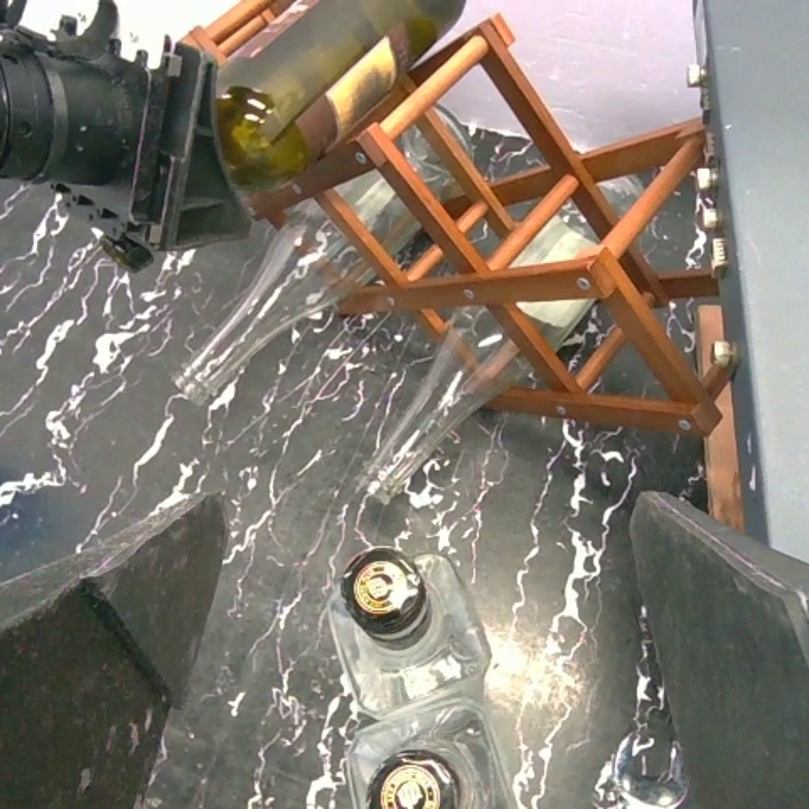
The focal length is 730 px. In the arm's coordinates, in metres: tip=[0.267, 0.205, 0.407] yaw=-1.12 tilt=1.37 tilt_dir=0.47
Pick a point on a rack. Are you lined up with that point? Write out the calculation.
Rack: at (513, 287)
Where the gripper would land, going straight down: (482, 711)
Gap right in the image: about 0.031 m
Gap up in the image: about 0.203 m
Image right, in the arm's axes = (cos(yaw), sin(yaw)) = (cos(-1.12), sin(-1.12)) = (0.436, -0.900)
Image up, in the arm's axes = (-sin(yaw), cos(yaw)) = (0.900, 0.436)
Move = gap right * image right + gap up * image up = 0.031 * (0.436, -0.900) + 0.203 * (0.900, 0.436) = (0.196, 0.061) m
Goal = tip + move = (0.267, 0.205) + (0.196, 0.061) = (0.463, 0.266) m
Distance to move = sqrt(0.196^2 + 0.061^2) = 0.205 m
Lined up (within 0.02 m)? 0.205 >= 0.02, so no
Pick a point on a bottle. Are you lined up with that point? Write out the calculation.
Bottle: at (310, 76)
Where the gripper would land, going straight down: (482, 711)
Gap right in the image: about -0.078 m
Gap up in the image: about 0.320 m
Image right, in the arm's axes = (cos(yaw), sin(yaw)) = (cos(-1.12), sin(-1.12)) = (0.436, -0.900)
Image up, in the arm's axes = (-sin(yaw), cos(yaw)) = (0.900, 0.436)
Move = gap right * image right + gap up * image up = -0.078 * (0.436, -0.900) + 0.320 * (0.900, 0.436) = (0.254, 0.210) m
Goal = tip + move = (0.267, 0.205) + (0.254, 0.210) = (0.521, 0.415) m
Distance to move = sqrt(0.254^2 + 0.210^2) = 0.330 m
Lined up (within 0.02 m)? 0.330 >= 0.02, so no
